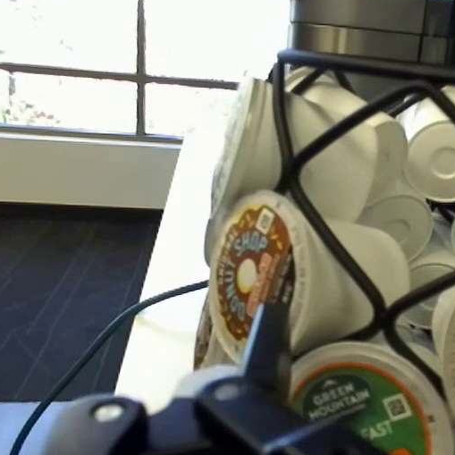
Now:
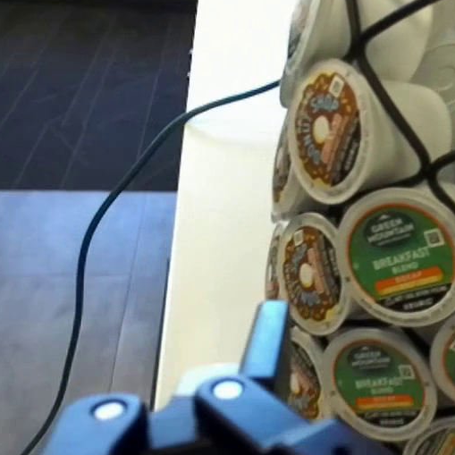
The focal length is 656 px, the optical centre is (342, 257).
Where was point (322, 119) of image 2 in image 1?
[248, 262]
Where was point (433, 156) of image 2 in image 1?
[389, 299]
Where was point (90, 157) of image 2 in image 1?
[51, 366]
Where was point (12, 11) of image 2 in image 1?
out of view
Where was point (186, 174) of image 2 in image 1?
[130, 368]
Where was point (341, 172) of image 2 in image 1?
hidden
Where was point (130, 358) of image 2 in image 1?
out of view
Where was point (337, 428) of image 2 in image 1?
on the gripper
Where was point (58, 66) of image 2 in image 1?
[30, 277]
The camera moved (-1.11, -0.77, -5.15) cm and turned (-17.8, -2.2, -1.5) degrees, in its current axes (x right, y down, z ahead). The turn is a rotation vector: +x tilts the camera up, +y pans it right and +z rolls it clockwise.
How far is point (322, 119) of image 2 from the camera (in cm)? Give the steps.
In image 1: (248, 262)
Lens distortion: small
Corrected for the turn = (248, 262) rotated by (17.8, 2.2, 1.5) degrees = (273, 50)
Shift in y = 50 - 119 = -69 px
Pixels from centre = 50 - 257 = -207 px
Depth = (focal length × move down - pixels from centre × move ahead) / shift = (656 × (-0.77) - (-207) × (-5.15)) / (-69) = (-505.12 - 1066.05) / (-69) = -1571.17 / (-69) = 22.8 cm
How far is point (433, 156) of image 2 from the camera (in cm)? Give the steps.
In image 1: (389, 299)
Lens distortion: small
Corrected for the turn = (389, 299) rotated by (17.8, 2.2, 1.5) degrees = (418, 93)
Shift in y = 93 - 156 = -63 px
Pixels from centre = 93 - 257 = -164 px
Depth = (focal length × move down - pixels from centre × move ahead) / shift = (656 × (-0.77) - (-164) × (-5.15)) / (-63) = (-505.12 - 844.6) / (-63) = -1349.72 / (-63) = 21.4 cm
